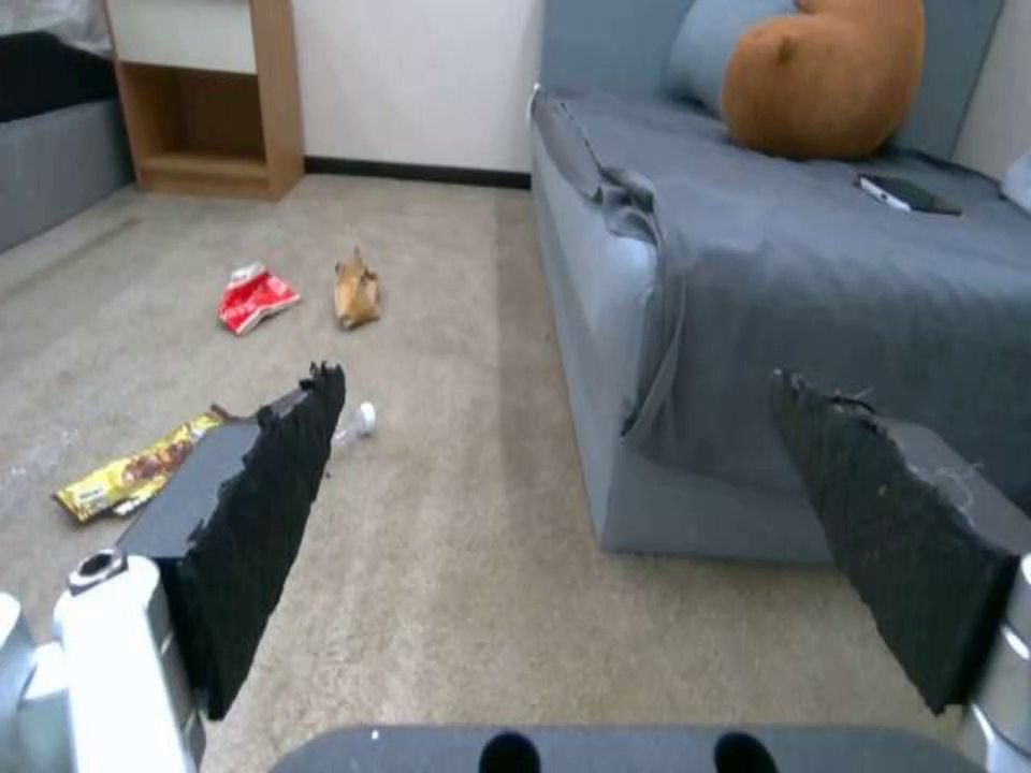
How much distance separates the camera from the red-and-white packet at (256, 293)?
41.2 inches
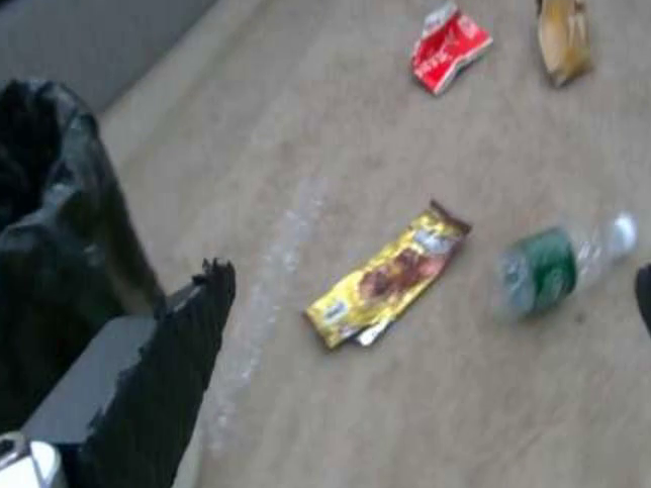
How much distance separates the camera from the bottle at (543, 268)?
19.6 inches
